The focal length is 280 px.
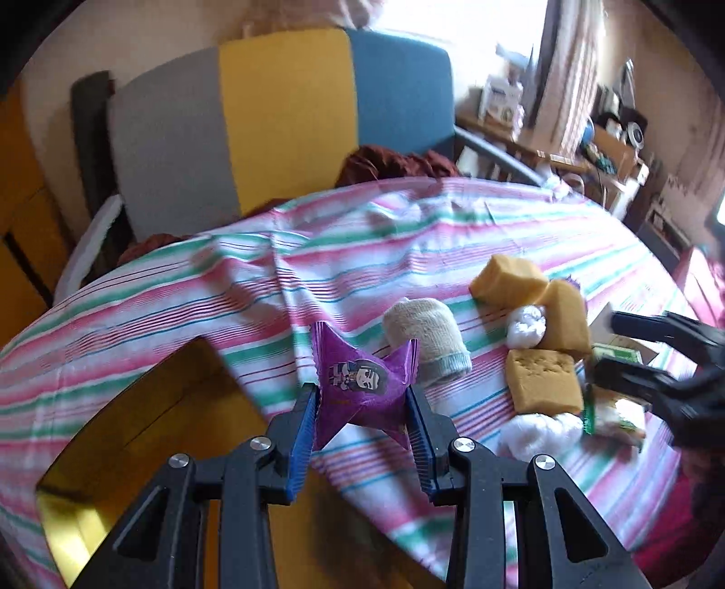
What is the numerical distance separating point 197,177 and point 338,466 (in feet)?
2.674

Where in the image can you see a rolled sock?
(426,335)

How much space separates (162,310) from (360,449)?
260 millimetres

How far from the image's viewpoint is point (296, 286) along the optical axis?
0.262 metres

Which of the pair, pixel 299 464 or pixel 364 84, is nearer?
pixel 299 464

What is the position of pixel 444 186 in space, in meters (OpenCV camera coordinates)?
(0.133, -0.207, 0.393)

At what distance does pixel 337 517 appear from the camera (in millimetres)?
157

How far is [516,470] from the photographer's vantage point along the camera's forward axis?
6.5 cm

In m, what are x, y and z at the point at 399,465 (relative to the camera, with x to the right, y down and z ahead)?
(0.029, 0.109, 0.182)

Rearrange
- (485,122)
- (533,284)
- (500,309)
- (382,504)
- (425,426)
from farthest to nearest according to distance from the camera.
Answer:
(485,122), (500,309), (533,284), (382,504), (425,426)

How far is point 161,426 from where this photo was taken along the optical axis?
18.4 cm

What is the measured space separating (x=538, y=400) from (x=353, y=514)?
16.4 cm

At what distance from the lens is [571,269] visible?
1.126 feet

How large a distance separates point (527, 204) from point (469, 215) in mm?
206

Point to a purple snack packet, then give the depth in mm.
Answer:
(362,385), 103 mm

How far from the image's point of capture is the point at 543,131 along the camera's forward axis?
3.433ft

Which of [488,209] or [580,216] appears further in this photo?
[580,216]

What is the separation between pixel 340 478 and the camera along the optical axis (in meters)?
0.172

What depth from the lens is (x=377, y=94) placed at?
639 millimetres
